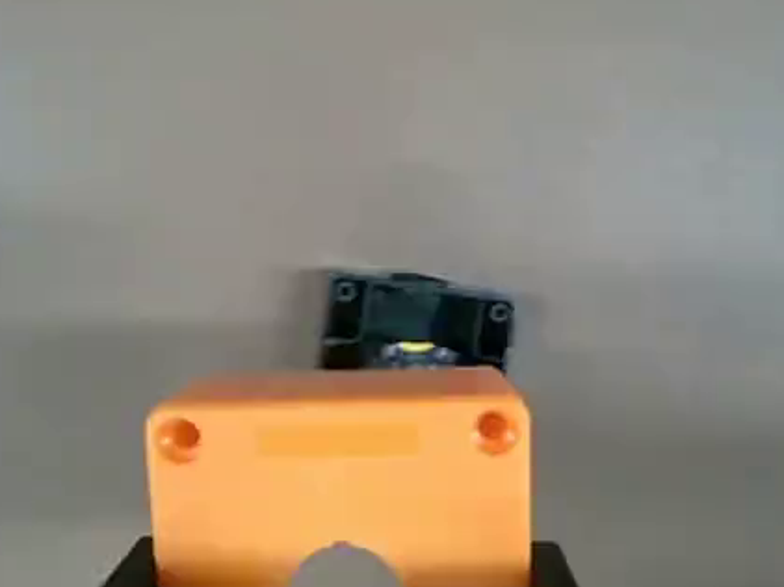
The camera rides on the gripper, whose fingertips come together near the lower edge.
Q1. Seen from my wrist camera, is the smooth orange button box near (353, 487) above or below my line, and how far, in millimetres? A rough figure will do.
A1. 24 mm up

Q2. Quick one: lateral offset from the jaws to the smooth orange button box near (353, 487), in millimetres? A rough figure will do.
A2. 2 mm right

